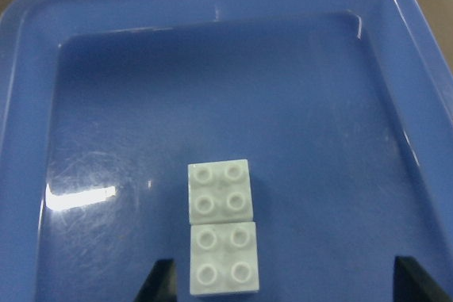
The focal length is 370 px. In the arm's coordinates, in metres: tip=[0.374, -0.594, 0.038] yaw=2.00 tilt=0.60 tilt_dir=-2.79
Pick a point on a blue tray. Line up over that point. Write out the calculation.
Blue tray: at (304, 69)
Spot straight below the gripper: (276, 280)
Gap right in the image ~ 0.024 m
Gap up in the image ~ 0.135 m
Image right, in the arm's axes = (cos(yaw), sin(yaw)) = (cos(2.00), sin(2.00)) = (-0.416, 0.909)
Image up, in the arm's axes = (-sin(yaw), cos(yaw)) = (-0.909, -0.416)
Move = gap right * image right + gap up * image up = 0.024 * (-0.416, 0.909) + 0.135 * (-0.909, -0.416) = (-0.133, -0.034) m
New position = tip + move = (0.374, -0.594) + (-0.133, -0.034) = (0.241, -0.628) m
Length of the move = sqrt((-0.133)**2 + (-0.034)**2) = 0.137 m
Lined up before the move (within 0.02 m)? 0.137 >= 0.02, so no
